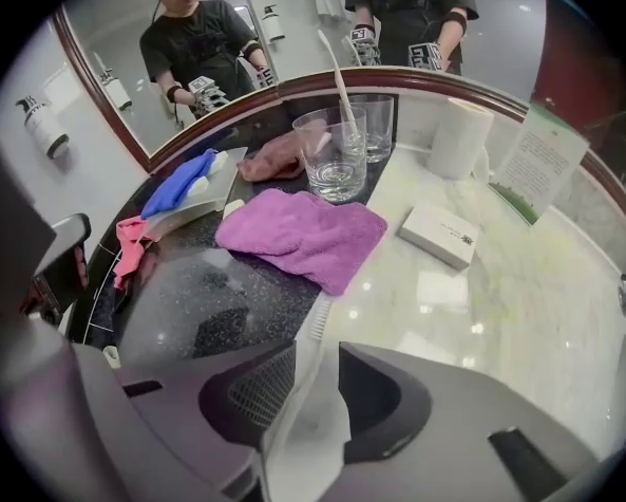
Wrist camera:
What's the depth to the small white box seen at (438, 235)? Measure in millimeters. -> About 125 millimeters
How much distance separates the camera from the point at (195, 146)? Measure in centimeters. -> About 29.9 centimeters
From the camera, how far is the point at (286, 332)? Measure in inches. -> About 5.1 inches
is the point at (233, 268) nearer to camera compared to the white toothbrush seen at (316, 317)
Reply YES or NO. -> NO
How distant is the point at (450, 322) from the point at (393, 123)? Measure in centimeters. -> About 31.0 centimeters
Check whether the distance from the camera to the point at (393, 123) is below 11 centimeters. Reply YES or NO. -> NO
